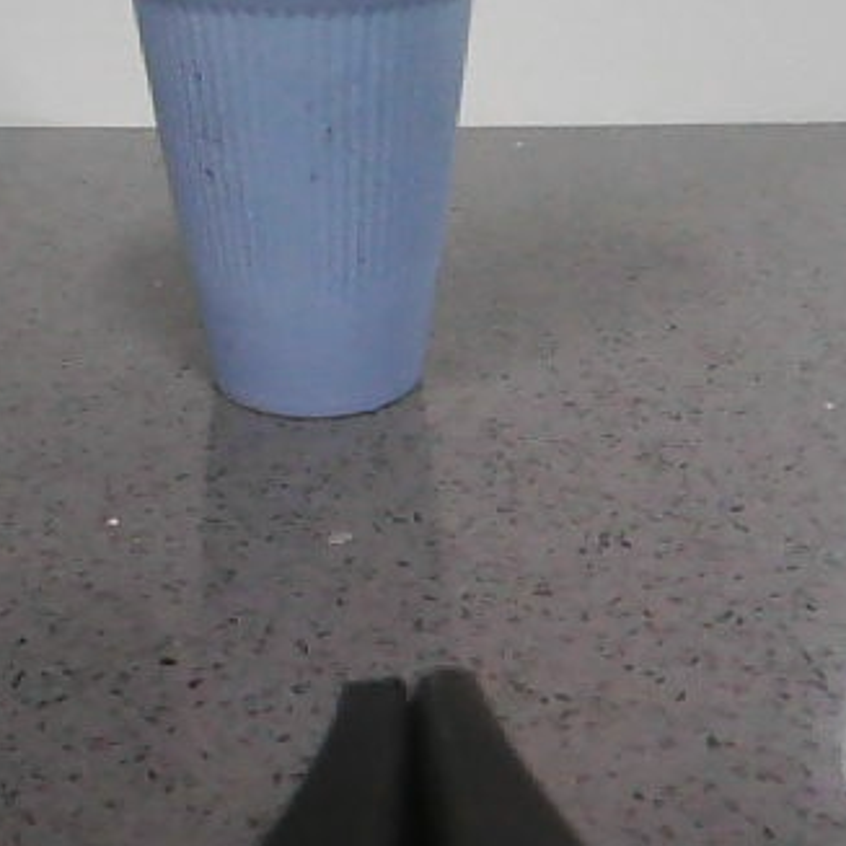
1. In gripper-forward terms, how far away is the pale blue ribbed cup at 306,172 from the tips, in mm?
185mm
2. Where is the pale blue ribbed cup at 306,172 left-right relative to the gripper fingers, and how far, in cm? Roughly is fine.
left 3cm
